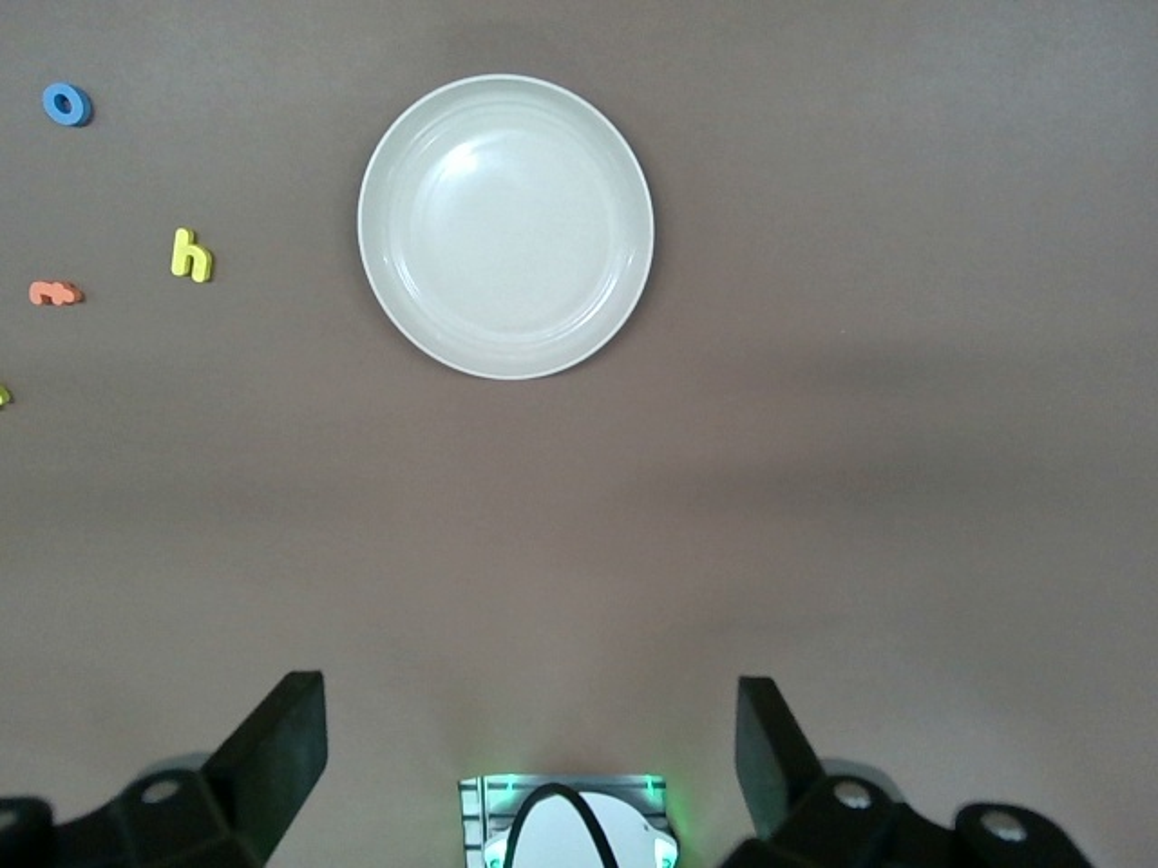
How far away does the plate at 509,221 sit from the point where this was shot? 48.5 cm
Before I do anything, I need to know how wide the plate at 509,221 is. 19.8 cm
